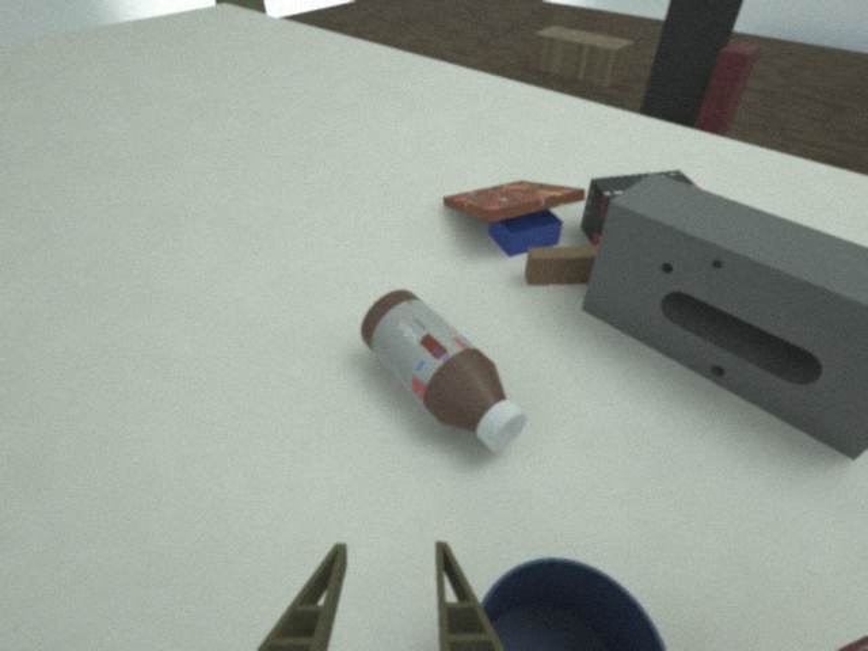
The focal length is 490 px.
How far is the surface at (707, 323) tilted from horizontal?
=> 0°
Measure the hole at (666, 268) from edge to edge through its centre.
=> 0.8 centimetres
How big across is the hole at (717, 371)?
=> 1.0 centimetres
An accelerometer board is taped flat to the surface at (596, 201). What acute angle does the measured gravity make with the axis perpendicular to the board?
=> 90°
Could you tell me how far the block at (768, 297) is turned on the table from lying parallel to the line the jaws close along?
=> 47°
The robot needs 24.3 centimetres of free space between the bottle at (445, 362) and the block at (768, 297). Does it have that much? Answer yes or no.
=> no
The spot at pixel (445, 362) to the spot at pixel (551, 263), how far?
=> 16.9 centimetres
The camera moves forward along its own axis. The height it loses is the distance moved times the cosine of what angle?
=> 46°
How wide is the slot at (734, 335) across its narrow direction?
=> 2.9 centimetres
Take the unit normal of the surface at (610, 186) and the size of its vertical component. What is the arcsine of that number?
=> 89°
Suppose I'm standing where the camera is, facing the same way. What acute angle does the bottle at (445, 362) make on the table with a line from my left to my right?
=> 52°
